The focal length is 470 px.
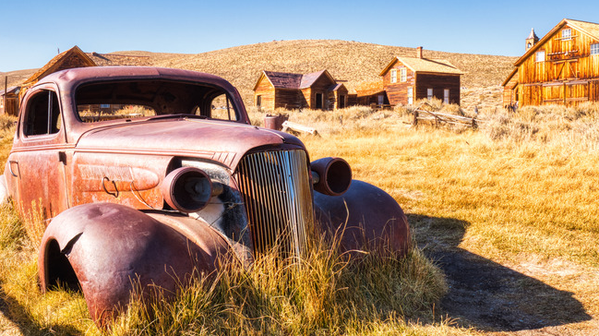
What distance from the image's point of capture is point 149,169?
3183mm

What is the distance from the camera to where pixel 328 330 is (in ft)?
9.92

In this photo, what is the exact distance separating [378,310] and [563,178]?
21.1 feet

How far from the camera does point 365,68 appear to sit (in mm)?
71433

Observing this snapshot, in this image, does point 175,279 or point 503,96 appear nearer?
point 175,279

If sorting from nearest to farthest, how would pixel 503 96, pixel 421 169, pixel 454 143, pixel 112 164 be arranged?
pixel 112 164, pixel 421 169, pixel 454 143, pixel 503 96

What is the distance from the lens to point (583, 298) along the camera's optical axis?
12.7 feet

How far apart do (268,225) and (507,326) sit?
186 centimetres

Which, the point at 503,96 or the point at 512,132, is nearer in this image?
the point at 512,132

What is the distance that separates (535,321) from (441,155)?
8149 mm

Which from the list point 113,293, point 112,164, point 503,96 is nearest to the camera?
point 113,293

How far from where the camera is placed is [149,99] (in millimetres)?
4720

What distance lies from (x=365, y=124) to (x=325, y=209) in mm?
17669

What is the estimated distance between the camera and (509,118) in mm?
15343

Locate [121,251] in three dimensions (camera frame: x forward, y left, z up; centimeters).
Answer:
(266, 100, -47)

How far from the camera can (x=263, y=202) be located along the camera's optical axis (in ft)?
9.85

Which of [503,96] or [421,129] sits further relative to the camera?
[503,96]

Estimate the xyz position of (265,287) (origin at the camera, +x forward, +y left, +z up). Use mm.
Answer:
(2981, 215, -750)

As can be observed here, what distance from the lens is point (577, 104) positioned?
29.3 meters

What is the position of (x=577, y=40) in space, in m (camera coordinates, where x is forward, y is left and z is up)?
(29.36, -17.32, 7.97)

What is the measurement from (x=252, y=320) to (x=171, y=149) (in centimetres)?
122

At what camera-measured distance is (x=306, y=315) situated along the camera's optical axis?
9.81ft

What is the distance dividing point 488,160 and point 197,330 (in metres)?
8.91
